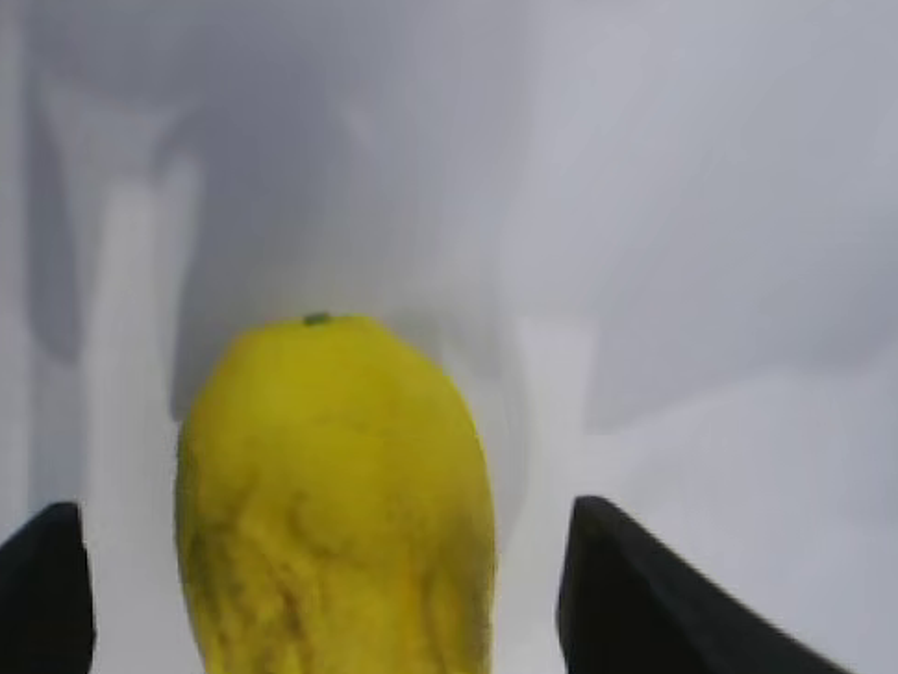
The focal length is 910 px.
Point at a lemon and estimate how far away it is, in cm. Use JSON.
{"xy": [337, 561], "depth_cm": 11.9}
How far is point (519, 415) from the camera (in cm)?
15.7
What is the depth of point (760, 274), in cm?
15.2
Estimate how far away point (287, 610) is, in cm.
12.1
